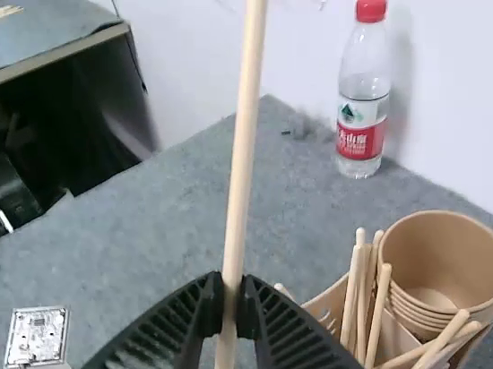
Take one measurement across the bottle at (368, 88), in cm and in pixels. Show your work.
True size ≈ 5.7 cm
Edge pixels: (339, 87), (389, 90)
Size in the image = √((389 - 339)² + (90 - 87)²) = 50 px
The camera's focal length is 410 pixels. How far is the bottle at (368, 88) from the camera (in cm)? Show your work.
Depth = focal length × true size / size in the image = 410 × 5.7 / 50 = 46.7 cm
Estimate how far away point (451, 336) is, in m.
0.230
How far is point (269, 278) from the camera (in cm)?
47.0
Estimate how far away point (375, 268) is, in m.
0.270
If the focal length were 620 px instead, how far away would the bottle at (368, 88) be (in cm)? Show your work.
Depth = focal length × true size / size in the image = 620 × 5.7 / 50 = 70.7 cm
